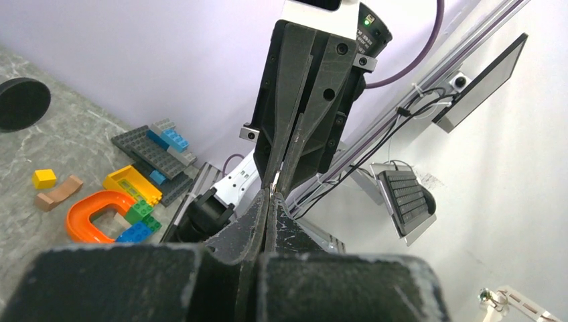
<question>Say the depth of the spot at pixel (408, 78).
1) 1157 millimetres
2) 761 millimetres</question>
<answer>2) 761 millimetres</answer>
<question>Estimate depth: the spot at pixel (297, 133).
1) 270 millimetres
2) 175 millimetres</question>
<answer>2) 175 millimetres</answer>
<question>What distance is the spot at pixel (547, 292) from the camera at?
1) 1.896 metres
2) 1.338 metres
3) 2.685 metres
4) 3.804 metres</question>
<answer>2) 1.338 metres</answer>
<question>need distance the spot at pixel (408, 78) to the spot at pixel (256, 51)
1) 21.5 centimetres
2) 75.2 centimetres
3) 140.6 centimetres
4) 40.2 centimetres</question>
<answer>4) 40.2 centimetres</answer>
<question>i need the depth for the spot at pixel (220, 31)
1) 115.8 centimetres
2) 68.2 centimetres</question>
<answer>2) 68.2 centimetres</answer>
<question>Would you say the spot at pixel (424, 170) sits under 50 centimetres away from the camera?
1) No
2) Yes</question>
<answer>1) No</answer>
